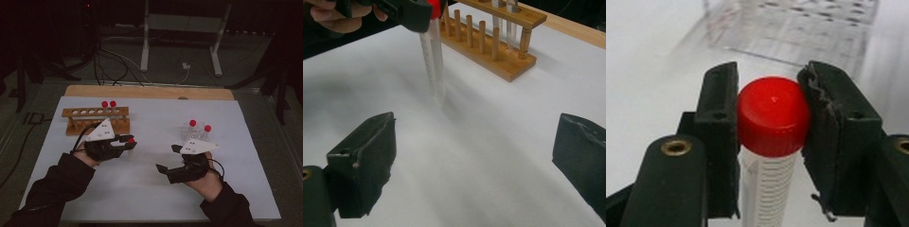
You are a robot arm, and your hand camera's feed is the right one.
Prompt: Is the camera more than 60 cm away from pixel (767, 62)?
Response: No

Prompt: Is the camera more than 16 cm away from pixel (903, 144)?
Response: No

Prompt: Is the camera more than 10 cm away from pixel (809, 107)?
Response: No

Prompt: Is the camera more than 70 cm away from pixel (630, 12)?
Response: No

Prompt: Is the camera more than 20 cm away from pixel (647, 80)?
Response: Yes

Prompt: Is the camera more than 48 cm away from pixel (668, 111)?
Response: No

